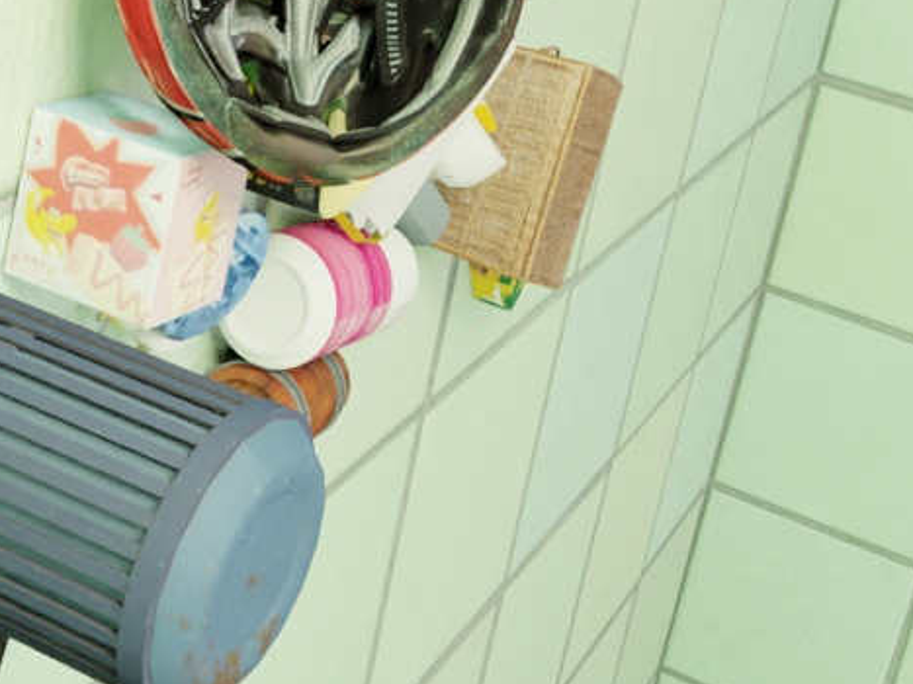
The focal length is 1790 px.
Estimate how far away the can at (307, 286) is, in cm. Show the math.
Edges: (219, 328), (414, 251)
Physical size: about 14.3 cm
Apparent size = sqrt((414 - 219)^2 + (328 - 251)^2) = 210 px
Distance from the camera = focal length * physical size / apparent size = 1790 * 14.3 / 210 = 121.9 cm
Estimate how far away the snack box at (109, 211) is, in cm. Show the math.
Edges: (18, 186), (235, 232)
Physical size: about 11.7 cm
Apparent size = sqrt((235 - 18)^2 + (232 - 186)^2) = 222 px
Distance from the camera = focal length * physical size / apparent size = 1790 * 11.7 / 222 = 94.3 cm
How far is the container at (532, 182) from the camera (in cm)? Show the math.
Edges: (559, 55), (491, 273)
Physical size: about 19.0 cm
Apparent size = sqrt((559 - 491)^2 + (273 - 55)^2) = 228 px
Distance from the camera = focal length * physical size / apparent size = 1790 * 19.0 / 228 = 149.2 cm
